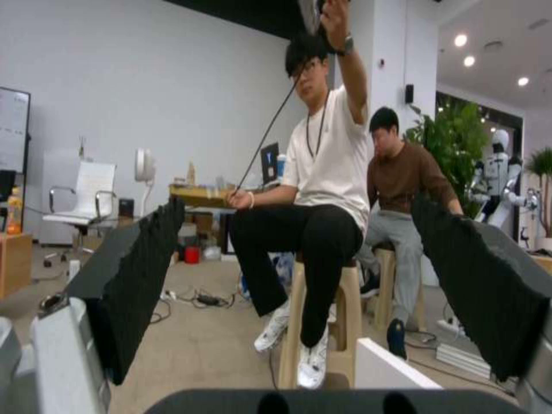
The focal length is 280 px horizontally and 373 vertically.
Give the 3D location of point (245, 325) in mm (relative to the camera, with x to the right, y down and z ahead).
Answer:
(-215, 595, 1847)

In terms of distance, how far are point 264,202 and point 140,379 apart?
81.7 centimetres

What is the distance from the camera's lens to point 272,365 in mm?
1395

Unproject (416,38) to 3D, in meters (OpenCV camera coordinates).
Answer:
(1.929, -1.746, 3.921)

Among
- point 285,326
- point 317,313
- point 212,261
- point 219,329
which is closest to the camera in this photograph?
point 317,313

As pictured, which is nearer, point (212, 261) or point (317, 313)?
point (317, 313)

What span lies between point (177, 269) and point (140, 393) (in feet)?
6.725

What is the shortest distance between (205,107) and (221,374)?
13.438 ft

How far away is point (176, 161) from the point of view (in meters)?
4.617

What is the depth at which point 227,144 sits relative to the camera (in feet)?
16.197

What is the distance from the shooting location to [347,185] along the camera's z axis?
1.252 metres

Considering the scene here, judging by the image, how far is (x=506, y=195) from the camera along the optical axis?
3.189 metres

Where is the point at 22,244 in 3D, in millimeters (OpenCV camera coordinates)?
(-1536, 179, 1678)

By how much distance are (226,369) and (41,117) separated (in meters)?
4.388

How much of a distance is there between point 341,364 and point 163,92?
445.0 cm

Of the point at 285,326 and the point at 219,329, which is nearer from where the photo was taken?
the point at 285,326

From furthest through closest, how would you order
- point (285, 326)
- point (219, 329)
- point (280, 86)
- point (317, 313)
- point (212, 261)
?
1. point (280, 86)
2. point (212, 261)
3. point (219, 329)
4. point (285, 326)
5. point (317, 313)

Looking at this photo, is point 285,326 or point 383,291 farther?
point 383,291

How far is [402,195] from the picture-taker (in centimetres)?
210.9

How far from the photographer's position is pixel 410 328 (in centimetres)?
197.4

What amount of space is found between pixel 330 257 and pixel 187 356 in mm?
895

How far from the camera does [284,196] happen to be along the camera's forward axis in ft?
4.852

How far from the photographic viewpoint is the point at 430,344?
177.6cm
